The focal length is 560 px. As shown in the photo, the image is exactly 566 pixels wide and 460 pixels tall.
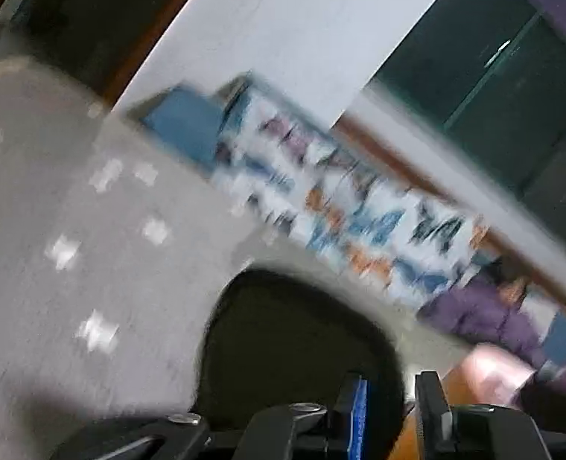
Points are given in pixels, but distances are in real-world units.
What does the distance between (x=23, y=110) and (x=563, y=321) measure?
8.412ft

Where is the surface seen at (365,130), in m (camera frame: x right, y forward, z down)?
(0.384, 2.592, -0.475)

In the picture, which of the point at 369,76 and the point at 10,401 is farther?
the point at 369,76

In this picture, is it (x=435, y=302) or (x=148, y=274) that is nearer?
(x=148, y=274)

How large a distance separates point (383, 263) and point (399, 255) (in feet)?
0.238

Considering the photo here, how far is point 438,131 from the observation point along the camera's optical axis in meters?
2.837

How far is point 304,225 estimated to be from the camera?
6.192 feet

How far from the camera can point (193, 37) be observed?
2.022 m

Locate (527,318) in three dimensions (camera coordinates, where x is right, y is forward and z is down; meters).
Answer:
(1.003, 2.109, 0.366)

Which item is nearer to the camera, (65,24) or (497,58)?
(497,58)

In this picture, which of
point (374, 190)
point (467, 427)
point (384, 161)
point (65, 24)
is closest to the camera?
point (467, 427)

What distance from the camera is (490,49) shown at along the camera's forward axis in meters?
2.791

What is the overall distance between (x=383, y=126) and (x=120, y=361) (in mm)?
2569

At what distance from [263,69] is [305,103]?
219mm

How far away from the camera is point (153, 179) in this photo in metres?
0.535

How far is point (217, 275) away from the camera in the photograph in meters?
0.446

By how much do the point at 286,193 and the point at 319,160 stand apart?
0.186 m

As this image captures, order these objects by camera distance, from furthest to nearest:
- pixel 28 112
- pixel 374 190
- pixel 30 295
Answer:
pixel 374 190, pixel 28 112, pixel 30 295

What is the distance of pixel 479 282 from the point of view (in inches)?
86.55

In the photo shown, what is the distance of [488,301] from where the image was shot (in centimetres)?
209.7

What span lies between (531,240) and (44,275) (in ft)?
10.375

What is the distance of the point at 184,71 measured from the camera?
2.062 m

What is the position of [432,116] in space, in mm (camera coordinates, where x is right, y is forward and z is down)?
(798, 2895, -625)
